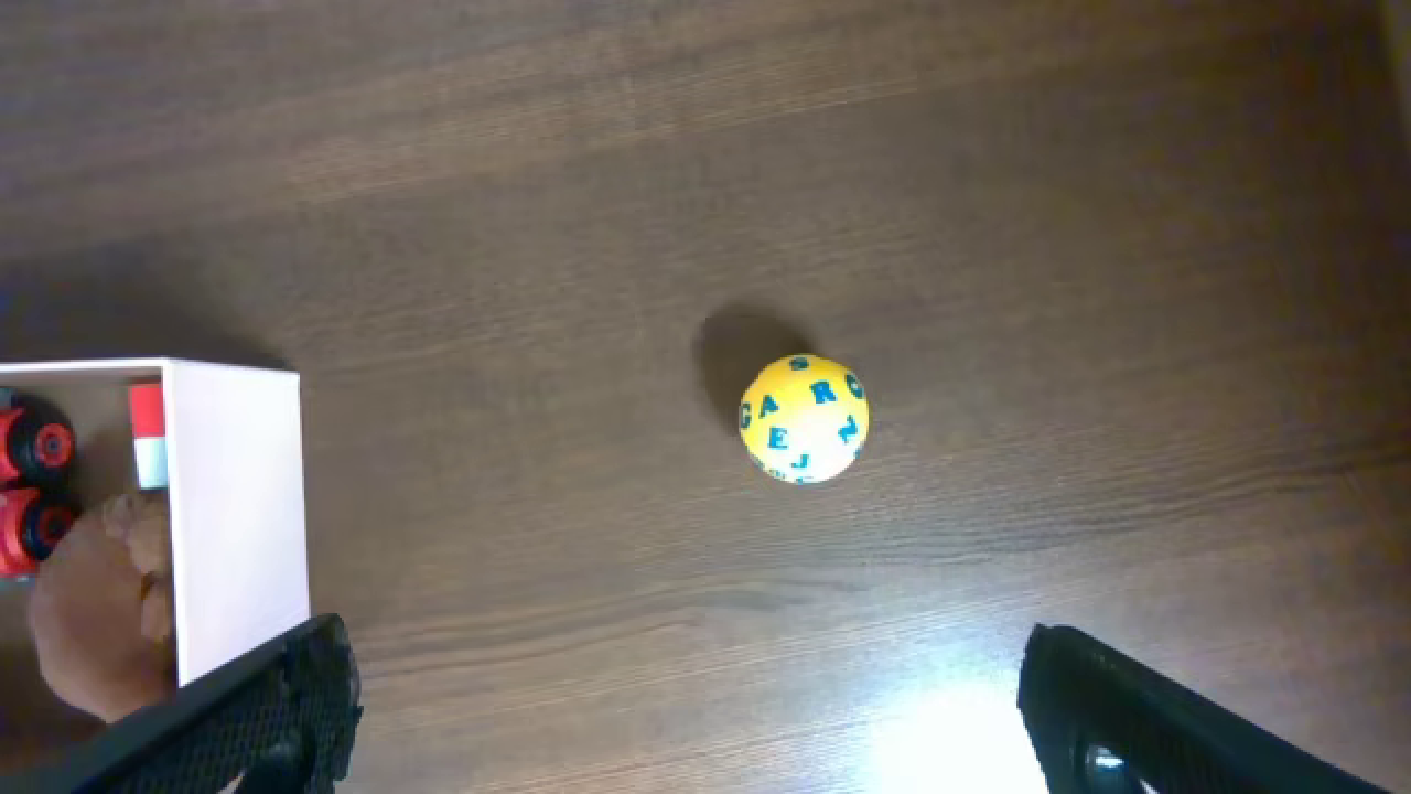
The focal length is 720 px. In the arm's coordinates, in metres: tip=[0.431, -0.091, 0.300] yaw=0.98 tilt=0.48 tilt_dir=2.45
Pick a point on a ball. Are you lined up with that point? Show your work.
Ball: pixel (805, 417)
Going straight down, the gripper lands at: (673, 485)
Error right in the image ≈ 0.062 m
Error up in the image ≈ 0.037 m
Image right, in the arm's axes = (cos(yaw), sin(yaw)) = (cos(0.98), sin(0.98)) = (0.557, 0.830)
Image up, in the arm's axes = (-sin(yaw), cos(yaw)) = (-0.830, 0.557)
Move = error right × image right + error up × image up = 0.062 × (0.557, 0.830) + 0.037 × (-0.830, 0.557) = (0.004, 0.072) m
Target = tip + move = (0.431, -0.091) + (0.004, 0.072) = (0.435, -0.019) m
Length of the move = √(0.004² + 0.072²) = 0.072 m
Lined up (within 0.02 m)? 0.072 ≥ 0.02, so no
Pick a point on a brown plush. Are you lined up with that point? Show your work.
Brown plush: pixel (100, 603)
Going straight down, the gripper lands at: (673, 485)
Error right in the image ≈ -0.261 m
Error up in the image ≈ -0.050 m
Image right, in the arm's axes = (cos(yaw), sin(yaw)) = (cos(0.98), sin(0.98)) = (0.557, 0.830)
Image up, in the arm's axes = (-sin(yaw), cos(yaw)) = (-0.830, 0.557)
Move = error right × image right + error up × image up = -0.261 × (0.557, 0.830) + (-0.050) × (-0.830, 0.557) = (-0.104, -0.244) m
Target = tip + move = (0.431, -0.091) + (-0.104, -0.244) = (0.327, -0.335) m
Length of the move = √((-0.104)² + (-0.244)²) = 0.265 m
Lined up (within 0.02 m)? 0.265 ≥ 0.02, so no
